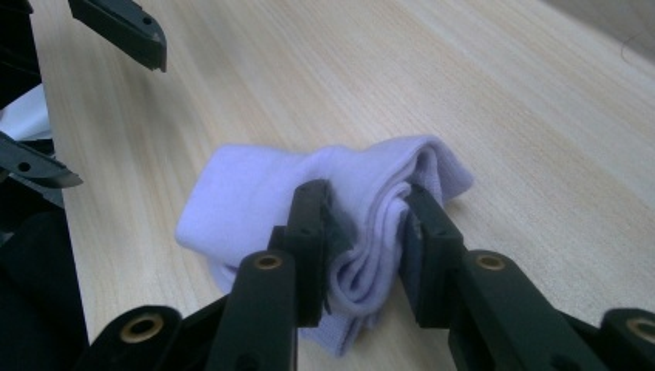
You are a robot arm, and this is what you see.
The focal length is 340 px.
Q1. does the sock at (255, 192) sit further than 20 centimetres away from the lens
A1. no

